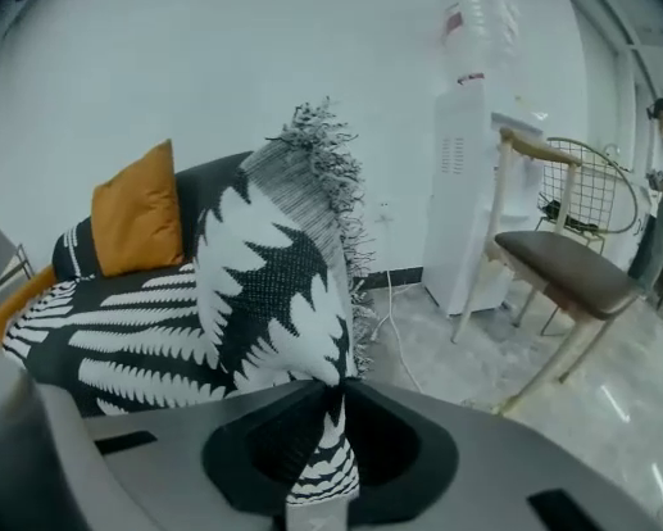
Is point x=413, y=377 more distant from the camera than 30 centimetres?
yes
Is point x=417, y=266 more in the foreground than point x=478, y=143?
no
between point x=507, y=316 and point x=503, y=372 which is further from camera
point x=507, y=316
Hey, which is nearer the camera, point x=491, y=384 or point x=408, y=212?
point x=491, y=384
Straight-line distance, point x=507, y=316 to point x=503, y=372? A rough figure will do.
34 centimetres
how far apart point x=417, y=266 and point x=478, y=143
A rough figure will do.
65 centimetres
